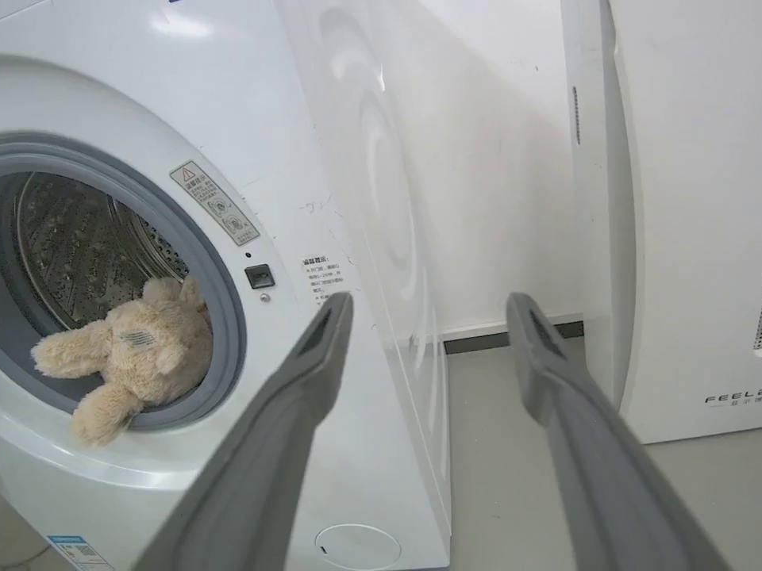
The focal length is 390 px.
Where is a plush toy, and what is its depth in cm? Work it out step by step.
Pixel: (148, 346)
Edge pixels: (108, 312), (160, 403)
Size in the image = √((160 − 108)² + (403 − 312)²) = 105 px
True size ≈ 12.8 cm
Distance from the camera = focal length × true size ÷ size in the image = 390 × 12.8 ÷ 105 = 47.5 cm
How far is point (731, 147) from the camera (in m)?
0.419
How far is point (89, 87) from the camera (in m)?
0.296
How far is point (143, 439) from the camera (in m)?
0.473
